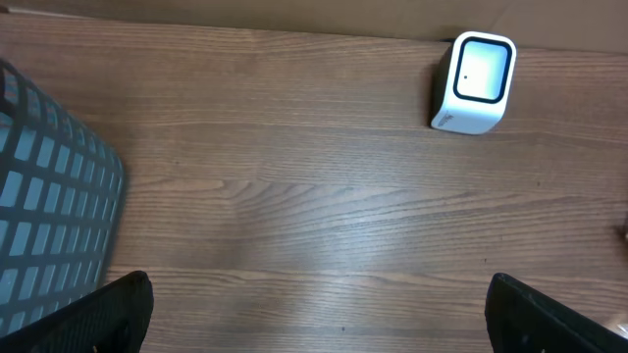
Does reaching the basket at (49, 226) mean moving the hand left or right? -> Looks like left.
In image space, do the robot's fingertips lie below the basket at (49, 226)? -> Yes.
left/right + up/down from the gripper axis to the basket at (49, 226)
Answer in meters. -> You'd move 0.236 m to the left and 0.090 m down.
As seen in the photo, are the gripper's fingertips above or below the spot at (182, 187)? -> The gripper's fingertips appear below the spot at (182, 187) in the photo.
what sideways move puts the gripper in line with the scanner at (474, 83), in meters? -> About 0.219 m to the right, I think.
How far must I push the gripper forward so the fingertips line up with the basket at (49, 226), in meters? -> About 0.161 m along the axis.
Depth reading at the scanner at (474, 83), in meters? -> Somewhere near 0.438 m.
